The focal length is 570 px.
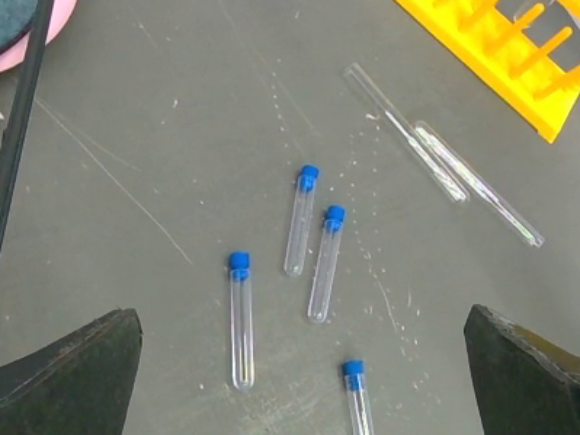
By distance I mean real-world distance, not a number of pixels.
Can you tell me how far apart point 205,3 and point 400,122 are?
183 millimetres

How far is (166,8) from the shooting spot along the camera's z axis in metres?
0.44

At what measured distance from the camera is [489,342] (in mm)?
129

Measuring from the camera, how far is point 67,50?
1.293ft

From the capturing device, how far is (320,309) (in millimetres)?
387

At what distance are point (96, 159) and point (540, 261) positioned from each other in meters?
0.37

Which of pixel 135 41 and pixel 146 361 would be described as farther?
pixel 135 41

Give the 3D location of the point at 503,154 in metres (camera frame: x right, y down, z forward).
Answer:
(0.193, -0.056, 0.514)

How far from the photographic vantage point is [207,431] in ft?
1.09

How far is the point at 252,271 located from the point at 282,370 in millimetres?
68

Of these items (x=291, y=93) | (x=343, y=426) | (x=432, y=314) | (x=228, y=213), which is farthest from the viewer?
(x=291, y=93)

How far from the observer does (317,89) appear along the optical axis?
1.517 feet

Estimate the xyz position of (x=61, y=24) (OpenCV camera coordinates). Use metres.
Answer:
(-0.145, -0.122, 0.366)

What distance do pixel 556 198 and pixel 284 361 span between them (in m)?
0.31

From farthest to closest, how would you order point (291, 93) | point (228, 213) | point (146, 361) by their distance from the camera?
point (291, 93) > point (228, 213) > point (146, 361)

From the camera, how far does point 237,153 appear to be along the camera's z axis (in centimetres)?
41.3

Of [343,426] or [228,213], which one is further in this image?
[228,213]

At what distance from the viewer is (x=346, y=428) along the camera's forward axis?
14.35 inches

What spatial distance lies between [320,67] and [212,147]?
0.413ft

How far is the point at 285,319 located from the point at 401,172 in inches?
6.45

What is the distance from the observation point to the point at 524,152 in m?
0.53

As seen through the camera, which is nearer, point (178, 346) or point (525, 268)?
point (178, 346)

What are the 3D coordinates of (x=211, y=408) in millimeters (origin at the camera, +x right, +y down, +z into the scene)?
(-48, 115, 338)
